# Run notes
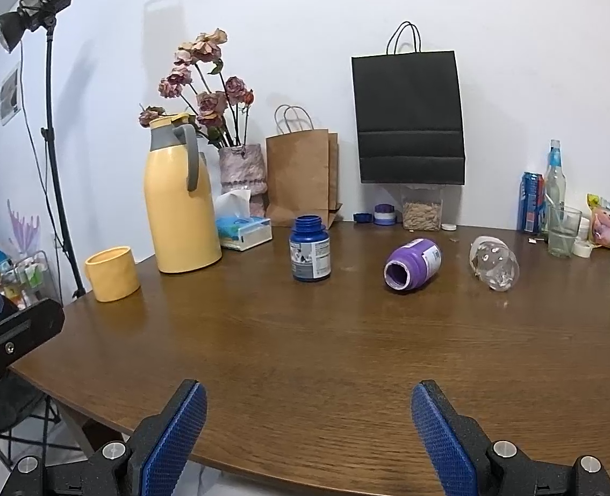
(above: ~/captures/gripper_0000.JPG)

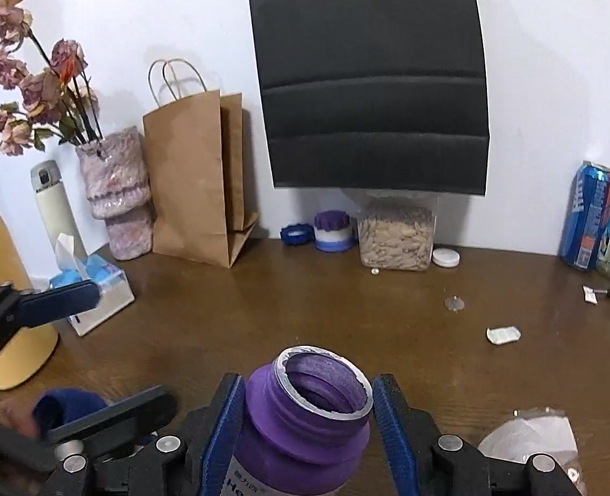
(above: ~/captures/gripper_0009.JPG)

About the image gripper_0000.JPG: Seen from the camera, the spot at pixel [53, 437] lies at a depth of 0.933 meters.
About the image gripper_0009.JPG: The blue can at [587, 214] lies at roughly 0.348 meters from the camera.
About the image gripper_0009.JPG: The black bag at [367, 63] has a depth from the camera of 0.302 meters.
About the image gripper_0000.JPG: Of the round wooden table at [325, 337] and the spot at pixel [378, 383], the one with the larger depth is the round wooden table at [325, 337].
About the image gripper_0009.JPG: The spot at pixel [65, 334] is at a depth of 0.370 meters.
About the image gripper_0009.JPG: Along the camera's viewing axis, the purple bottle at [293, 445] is 0.099 meters out.
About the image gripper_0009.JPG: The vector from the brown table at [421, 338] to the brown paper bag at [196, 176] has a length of 0.379 meters.
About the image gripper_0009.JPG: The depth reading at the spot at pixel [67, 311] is 0.158 meters.
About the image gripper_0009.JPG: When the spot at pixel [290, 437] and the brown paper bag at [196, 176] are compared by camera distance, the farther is the brown paper bag at [196, 176].
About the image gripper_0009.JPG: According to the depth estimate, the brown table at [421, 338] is 0.311 meters from the camera.
